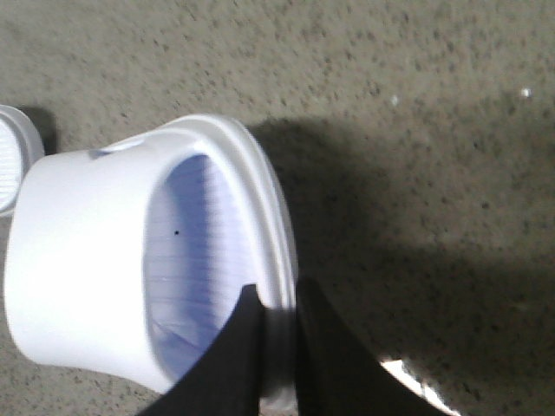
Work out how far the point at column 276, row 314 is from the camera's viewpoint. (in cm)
Looks like 10.4 centimetres.

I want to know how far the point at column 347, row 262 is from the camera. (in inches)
7.0 inches, roughly.

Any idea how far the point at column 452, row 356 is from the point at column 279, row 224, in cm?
Approximately 8.7 centimetres.

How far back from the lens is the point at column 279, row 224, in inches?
The camera is 4.5 inches from the point at column 279, row 224.

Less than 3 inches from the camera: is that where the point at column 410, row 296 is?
Nope

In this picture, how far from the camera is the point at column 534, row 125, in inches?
Somewhere near 5.8 inches.

